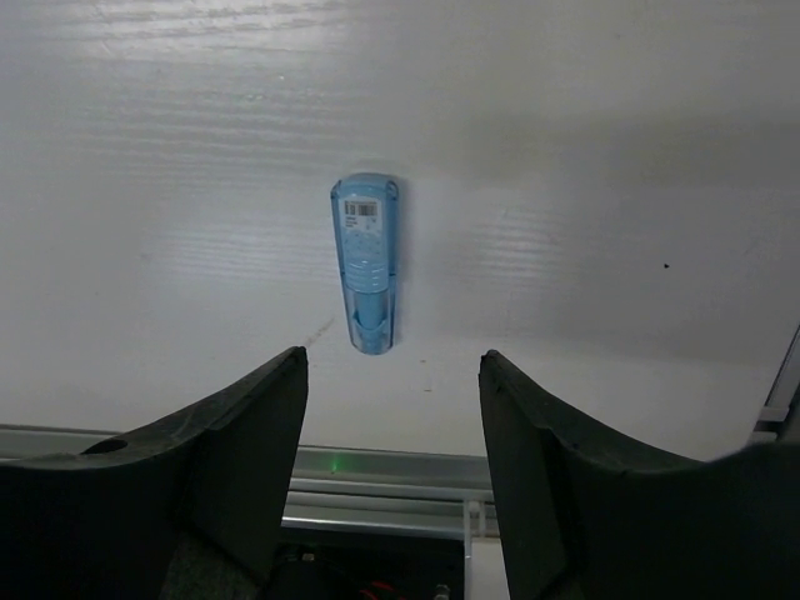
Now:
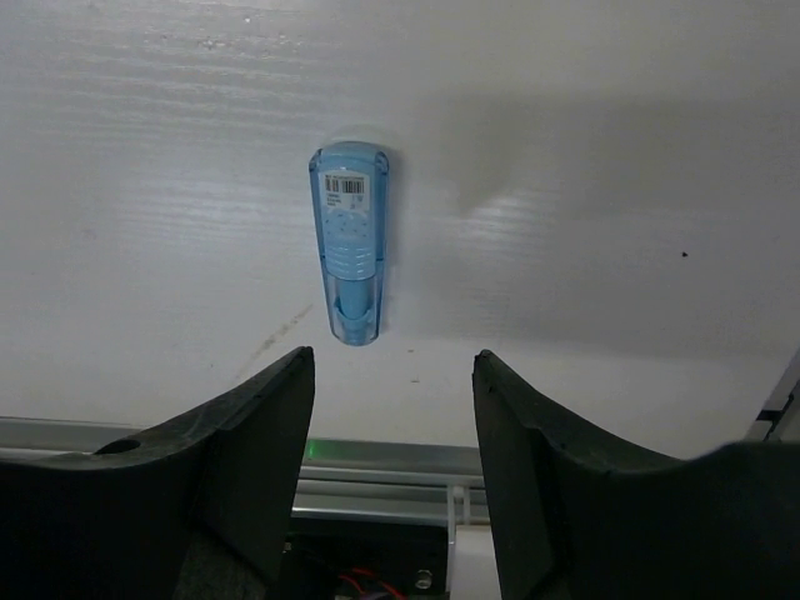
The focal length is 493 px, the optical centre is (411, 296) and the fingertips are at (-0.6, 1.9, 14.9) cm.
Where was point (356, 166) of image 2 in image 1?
[371, 193]
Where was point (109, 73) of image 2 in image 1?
[169, 123]
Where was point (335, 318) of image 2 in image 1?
[354, 329]
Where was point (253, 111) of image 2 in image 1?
[284, 150]
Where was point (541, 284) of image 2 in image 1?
[544, 290]
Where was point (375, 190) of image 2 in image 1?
[386, 213]
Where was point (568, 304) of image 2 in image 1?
[569, 309]
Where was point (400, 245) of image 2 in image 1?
[410, 261]
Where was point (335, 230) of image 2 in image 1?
[353, 248]
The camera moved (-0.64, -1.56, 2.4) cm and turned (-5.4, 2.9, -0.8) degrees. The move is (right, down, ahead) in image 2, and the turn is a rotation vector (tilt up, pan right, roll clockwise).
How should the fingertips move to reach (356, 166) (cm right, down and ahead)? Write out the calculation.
Same point in image 1: (371, 193)
Lens distortion: small
Without the rotation = (371, 193) rotated by (5.4, -2.9, 0.8) degrees = (346, 142)
Shift in y = 142 − 166 = -24 px
Pixels from centre = 142 − 296 = -154 px
Depth = (focal length × move down − pixels from centre × move ahead) / shift = (493 × (-1.56) − (-154) × 2.4) / (-24) = (-769.08 − (-369.6)) / (-24) = -399.48 / (-24) = 16.6 cm
Right of the camera = (x − centre x) × depth / focal length = (356 − 411) × 16.6 / 493 = -1.9 cm
Down from the camera = (y − centre y) × depth / focal length = (166 − 296) × 16.6 / 493 = -4.4 cm
Offset = (right, down, depth) − fingertips = (-1.9, -4.4, 16.6) − (-0.6, 1.9, 14.9) = (-1.3, -6.3, 1.7) cm
Between the fingers? no
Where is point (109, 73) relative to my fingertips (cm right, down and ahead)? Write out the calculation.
Same point in image 1: (169, 123)
Lens distortion: small
Without the rotation = (169, 123) rotated by (5.4, -2.9, 0.8) degrees = (130, 59)
Shift in x = 130 − 109 = 21 px
Pixels from centre = 130 − 411 = -281 px
Depth = (focal length × move right − pixels from centre × move ahead) / shift = (493 × (-0.64) − (-281) × 2.4) / 21 = (-315.52 − (-674.4)) / 21 = 358.88 / 21 = 17.1 cm
Right of the camera ≈ -10.7 cm
Down from the camera ≈ -7.8 cm
Offset = (right, down, depth) − fingertips = (-10.7, -7.8, 17.1) − (-0.6, 1.9, 14.9) = (-10.1, -9.7, 2.2) cm
Between the fingers? no
